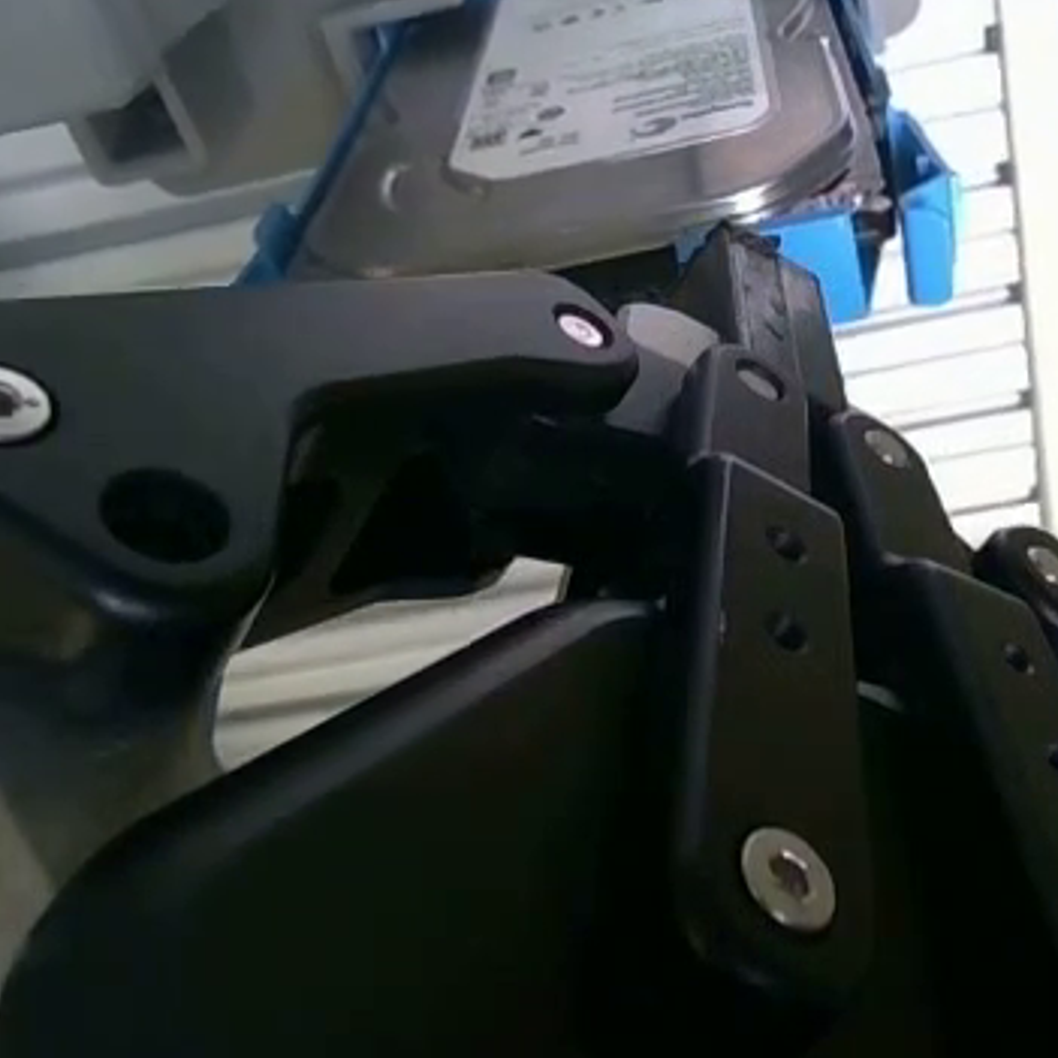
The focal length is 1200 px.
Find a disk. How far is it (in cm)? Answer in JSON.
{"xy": [622, 88], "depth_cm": 22.3}
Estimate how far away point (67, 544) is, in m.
0.064
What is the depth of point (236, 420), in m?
0.079
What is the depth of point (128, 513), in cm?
7.0
